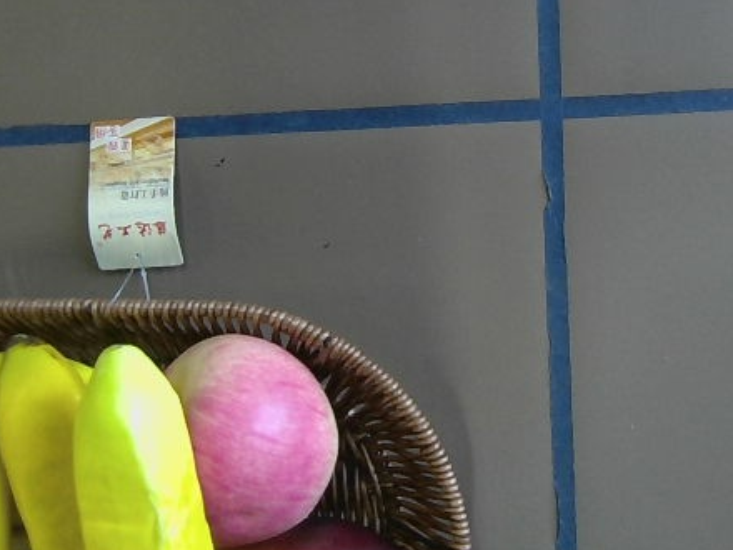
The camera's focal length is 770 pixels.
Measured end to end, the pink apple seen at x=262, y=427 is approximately 79 mm.
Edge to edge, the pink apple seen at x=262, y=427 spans 56 mm.
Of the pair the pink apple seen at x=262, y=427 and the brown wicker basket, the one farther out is the brown wicker basket.
